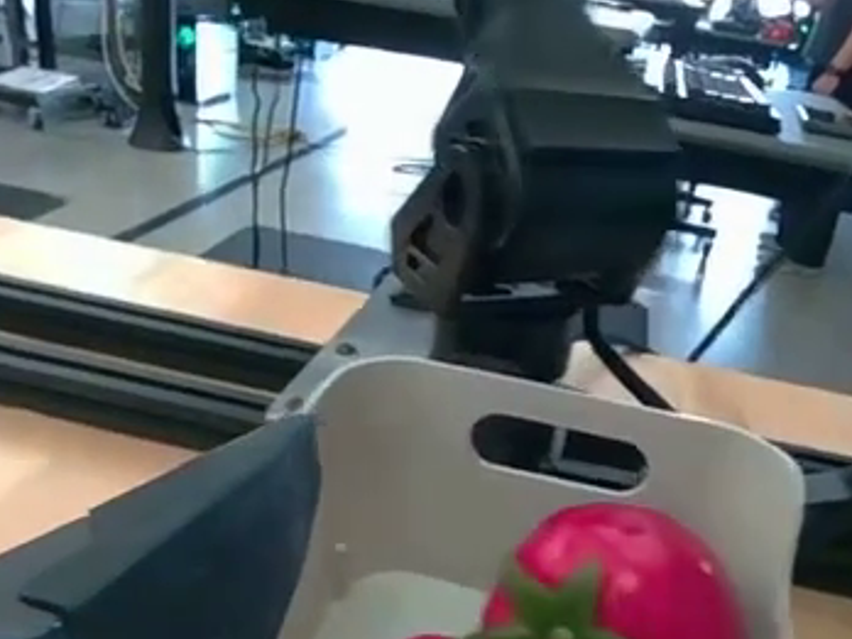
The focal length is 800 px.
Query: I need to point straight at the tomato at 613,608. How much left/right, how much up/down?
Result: Approximately 0.4 inches to the right and 2.8 inches down.
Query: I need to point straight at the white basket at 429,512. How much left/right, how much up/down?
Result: Approximately 1.6 inches to the left and 3.5 inches down.
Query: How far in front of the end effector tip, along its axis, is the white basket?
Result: Roughly 4.9 inches ahead of the tips.
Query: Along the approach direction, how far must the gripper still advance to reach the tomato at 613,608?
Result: The tomato at 613,608: 2.2 inches.
